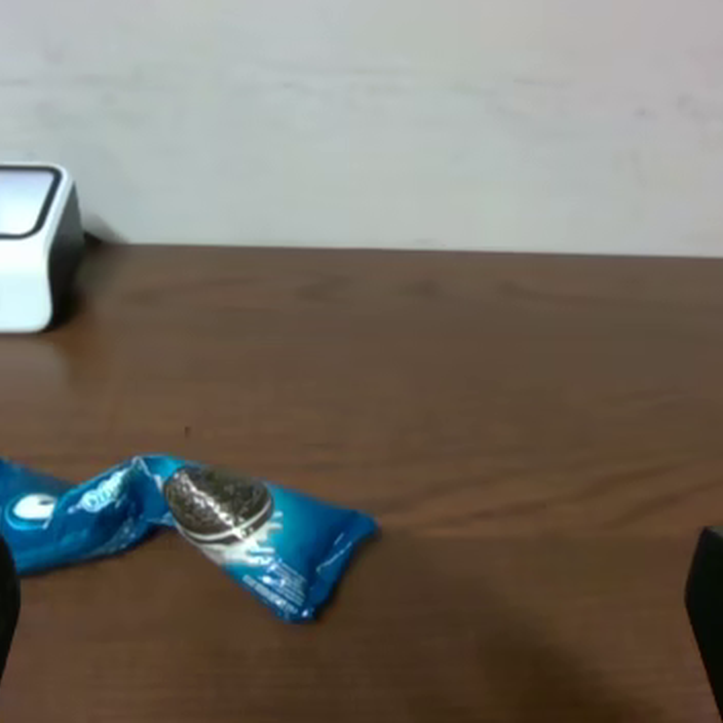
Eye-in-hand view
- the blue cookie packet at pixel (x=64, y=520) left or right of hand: left
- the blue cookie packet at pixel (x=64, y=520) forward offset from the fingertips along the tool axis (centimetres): 14.8
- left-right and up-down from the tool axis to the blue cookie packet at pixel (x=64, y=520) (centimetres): left: 11.6 and down: 10.7
